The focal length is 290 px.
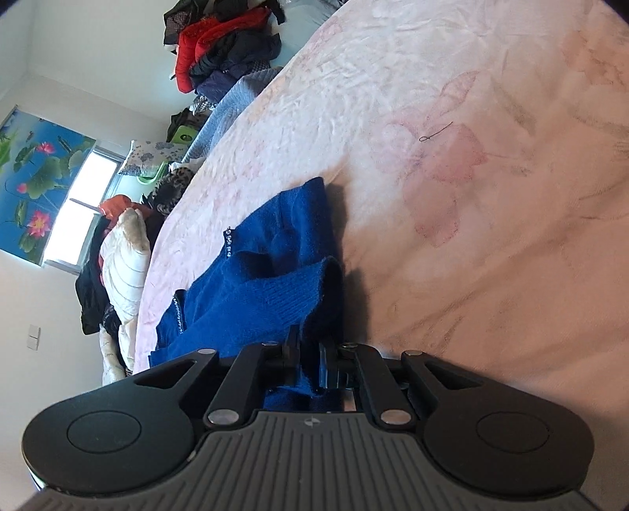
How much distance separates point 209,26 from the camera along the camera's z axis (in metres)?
1.107

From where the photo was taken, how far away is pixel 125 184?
6.893 feet

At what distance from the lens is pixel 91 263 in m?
0.932

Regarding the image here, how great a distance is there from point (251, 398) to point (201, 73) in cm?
171.3

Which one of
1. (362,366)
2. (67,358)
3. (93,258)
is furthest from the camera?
(67,358)

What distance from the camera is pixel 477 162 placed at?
0.113 meters

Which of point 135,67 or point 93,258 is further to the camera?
point 135,67

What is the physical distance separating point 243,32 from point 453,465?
1.697 metres

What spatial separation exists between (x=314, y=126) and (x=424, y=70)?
0.118 metres

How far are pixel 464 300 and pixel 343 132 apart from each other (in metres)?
0.159

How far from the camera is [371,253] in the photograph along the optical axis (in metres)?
0.151

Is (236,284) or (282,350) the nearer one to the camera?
(282,350)

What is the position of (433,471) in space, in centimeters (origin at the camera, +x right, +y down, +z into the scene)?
(2.2, 3.7, 3.9)

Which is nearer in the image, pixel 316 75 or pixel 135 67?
pixel 316 75

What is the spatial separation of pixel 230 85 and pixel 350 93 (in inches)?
54.28

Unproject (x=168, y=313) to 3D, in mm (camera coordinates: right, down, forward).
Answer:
(-224, 78, 418)

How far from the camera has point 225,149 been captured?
0.489 m

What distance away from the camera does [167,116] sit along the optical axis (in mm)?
2392

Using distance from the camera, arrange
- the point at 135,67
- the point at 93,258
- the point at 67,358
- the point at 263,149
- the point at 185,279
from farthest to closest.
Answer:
the point at 135,67, the point at 67,358, the point at 93,258, the point at 185,279, the point at 263,149

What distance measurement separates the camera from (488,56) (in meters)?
0.115

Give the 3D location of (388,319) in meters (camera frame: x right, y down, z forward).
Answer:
(0.036, 0.026, 0.130)

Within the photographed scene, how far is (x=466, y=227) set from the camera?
112 mm

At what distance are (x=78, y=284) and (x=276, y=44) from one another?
156.1 centimetres
